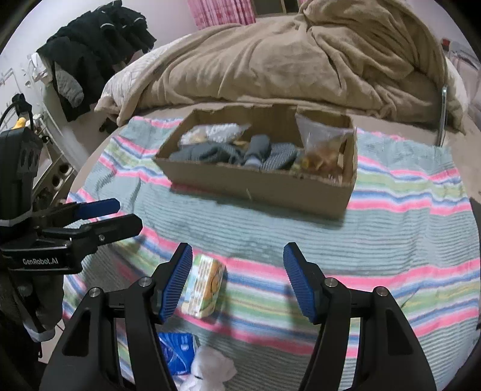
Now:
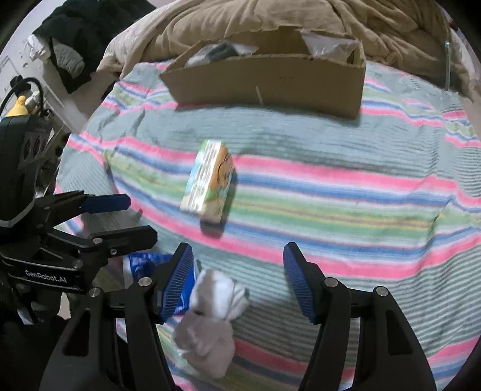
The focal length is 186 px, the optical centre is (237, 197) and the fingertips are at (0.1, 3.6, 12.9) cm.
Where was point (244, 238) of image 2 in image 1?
[233, 326]
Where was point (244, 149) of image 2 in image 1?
[234, 253]
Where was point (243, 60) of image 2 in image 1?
[234, 169]
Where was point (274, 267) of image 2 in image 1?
[257, 348]
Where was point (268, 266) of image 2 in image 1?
[253, 346]
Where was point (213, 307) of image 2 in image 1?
[209, 372]
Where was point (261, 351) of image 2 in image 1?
out of view
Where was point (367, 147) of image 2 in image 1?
[345, 252]
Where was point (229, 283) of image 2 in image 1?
[221, 355]
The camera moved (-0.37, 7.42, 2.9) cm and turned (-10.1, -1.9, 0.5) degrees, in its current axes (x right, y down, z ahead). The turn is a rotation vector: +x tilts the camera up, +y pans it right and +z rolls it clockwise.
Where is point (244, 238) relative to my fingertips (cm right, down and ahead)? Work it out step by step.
Same point in image 1: (233, 326)
Lens distortion: too large to triangulate
Depth ≈ 16.1 cm
Right of the camera = (x - centre x) · depth / focal length = (244 - 237) · 16.1 / 186 = 0.6 cm
Down from the camera = (y - centre y) · depth / focal length = (238 - 197) · 16.1 / 186 = 3.5 cm
Offset = (right, down, depth) - fingertips = (0.6, 3.5, 16.1) - (0.1, 3.6, 12.9) = (0.5, -0.1, 3.2) cm
Would the fingertips close on that exact spot? no
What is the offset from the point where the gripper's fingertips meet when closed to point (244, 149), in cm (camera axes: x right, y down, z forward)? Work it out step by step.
Same point in image 1: (234, 253)
Lens distortion: small
Without the rotation = (234, 253) rotated by (10.1, 1.9, -0.5) degrees = (241, 219)
Shift in y = 219 - 149 = 70 px
Pixels from centre = 219 - 197 = 22 px
Depth = (focal length · move down - pixels from centre · move ahead) / shift = (186 · 7.42 - 22 · 2.9) / 70 = (1380.12 - 63.8) / 70 = 1316.32 / 70 = 18.8 cm
Right of the camera = (x - centre x) · depth / focal length = (244 - 237) · 18.8 / 186 = 0.7 cm
Down from the camera = (y - centre y) · depth / focal length = (149 - 197) · 18.8 / 186 = -4.9 cm
Offset = (right, down, depth) - fingertips = (0.7, -4.9, 18.8) - (0.1, 3.6, 12.9) = (0.6, -8.5, 5.9) cm
Would the fingertips close on that exact spot? no
